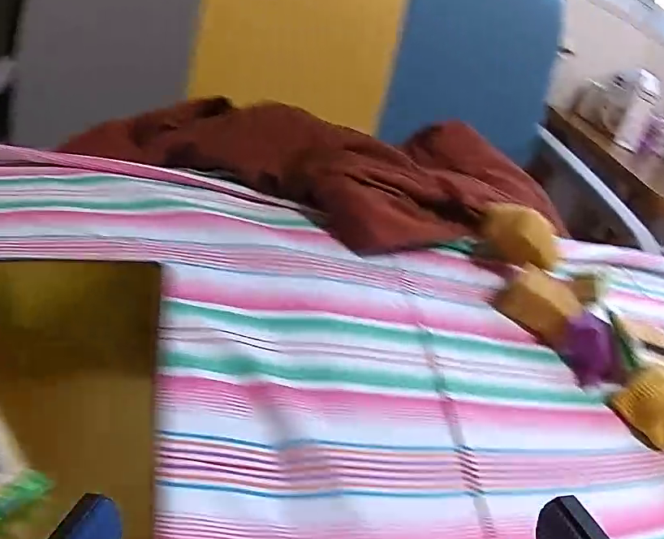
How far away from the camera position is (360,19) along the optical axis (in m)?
0.89

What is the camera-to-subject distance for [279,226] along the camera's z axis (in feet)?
1.41

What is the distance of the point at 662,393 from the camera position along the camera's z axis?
32.9 cm

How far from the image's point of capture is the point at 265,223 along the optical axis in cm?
42.9

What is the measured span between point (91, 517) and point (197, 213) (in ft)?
1.15

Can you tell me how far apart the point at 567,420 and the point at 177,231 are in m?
0.34

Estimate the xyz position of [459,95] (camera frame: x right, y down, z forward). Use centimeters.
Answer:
(26.4, -37.4, 98.9)

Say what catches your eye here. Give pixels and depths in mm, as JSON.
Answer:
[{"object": "gold-lined box", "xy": [88, 336], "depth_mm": 283}]

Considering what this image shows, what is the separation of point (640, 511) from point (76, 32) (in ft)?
3.62

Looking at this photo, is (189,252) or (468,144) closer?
(189,252)

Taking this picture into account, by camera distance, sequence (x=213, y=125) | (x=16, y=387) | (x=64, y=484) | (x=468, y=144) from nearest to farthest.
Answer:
(x=64, y=484) < (x=16, y=387) < (x=213, y=125) < (x=468, y=144)

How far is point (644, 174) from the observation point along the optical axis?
1020 mm

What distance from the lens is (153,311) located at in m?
0.28

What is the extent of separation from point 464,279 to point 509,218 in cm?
7.4

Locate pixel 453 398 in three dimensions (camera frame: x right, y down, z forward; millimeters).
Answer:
(79, 83, 310)

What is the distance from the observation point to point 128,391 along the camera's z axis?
0.851 feet

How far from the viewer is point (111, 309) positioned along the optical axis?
0.28 meters

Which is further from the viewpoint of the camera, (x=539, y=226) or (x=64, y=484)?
(x=539, y=226)
